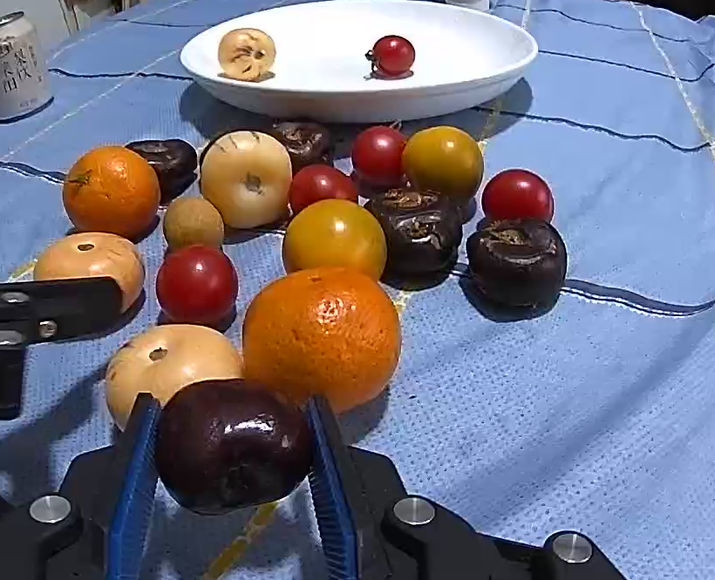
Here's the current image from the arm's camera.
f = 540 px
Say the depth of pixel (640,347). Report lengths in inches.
7.0
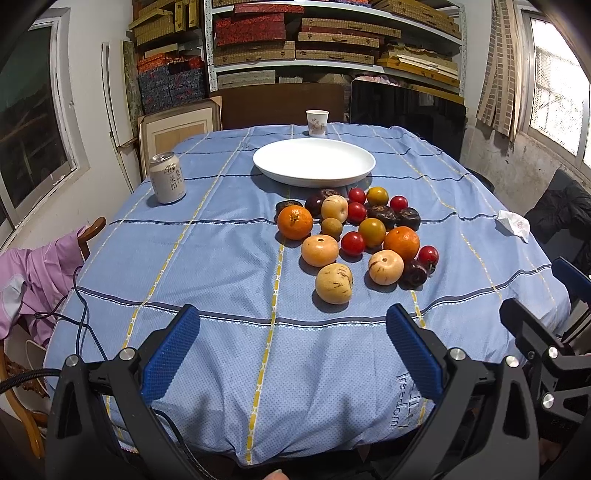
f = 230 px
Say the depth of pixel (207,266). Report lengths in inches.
10.7
